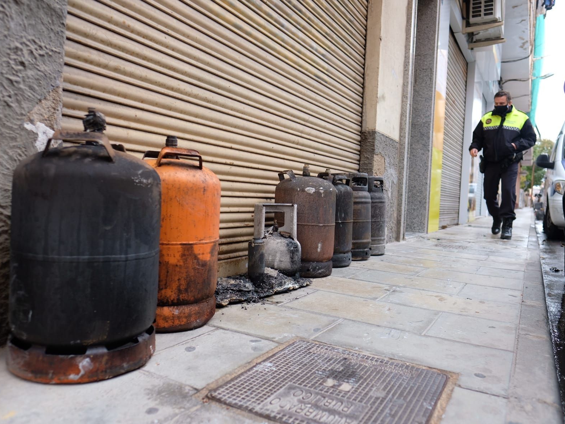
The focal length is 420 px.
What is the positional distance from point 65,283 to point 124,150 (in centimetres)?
69

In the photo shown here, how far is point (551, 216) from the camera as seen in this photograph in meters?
8.16

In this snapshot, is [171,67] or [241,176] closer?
[171,67]

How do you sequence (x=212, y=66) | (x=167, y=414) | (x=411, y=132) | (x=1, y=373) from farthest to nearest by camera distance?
1. (x=411, y=132)
2. (x=212, y=66)
3. (x=1, y=373)
4. (x=167, y=414)

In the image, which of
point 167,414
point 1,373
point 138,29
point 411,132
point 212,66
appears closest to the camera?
point 167,414

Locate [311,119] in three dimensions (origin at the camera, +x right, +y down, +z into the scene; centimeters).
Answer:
(35, -112, 513)

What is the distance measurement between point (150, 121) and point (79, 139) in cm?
123

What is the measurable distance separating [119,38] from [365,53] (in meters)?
4.60

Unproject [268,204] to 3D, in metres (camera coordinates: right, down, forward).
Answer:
(-0.12, -0.07, 3.64)

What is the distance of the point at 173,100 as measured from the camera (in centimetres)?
323

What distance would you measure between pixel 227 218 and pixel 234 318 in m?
1.23

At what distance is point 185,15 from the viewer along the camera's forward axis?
3.28 meters

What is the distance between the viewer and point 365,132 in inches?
255

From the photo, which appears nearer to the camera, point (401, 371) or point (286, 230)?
point (401, 371)

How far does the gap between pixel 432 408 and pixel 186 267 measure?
1.48m

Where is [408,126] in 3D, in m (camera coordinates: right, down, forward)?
(2.23, -1.50, 7.41)

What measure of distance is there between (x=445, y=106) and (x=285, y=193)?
26.6 ft

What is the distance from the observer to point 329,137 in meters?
5.59

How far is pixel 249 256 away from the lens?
139 inches

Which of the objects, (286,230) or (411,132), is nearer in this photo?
(286,230)

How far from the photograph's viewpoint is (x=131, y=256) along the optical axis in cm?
191

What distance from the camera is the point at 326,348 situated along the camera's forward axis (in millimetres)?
2289

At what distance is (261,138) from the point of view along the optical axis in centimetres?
429
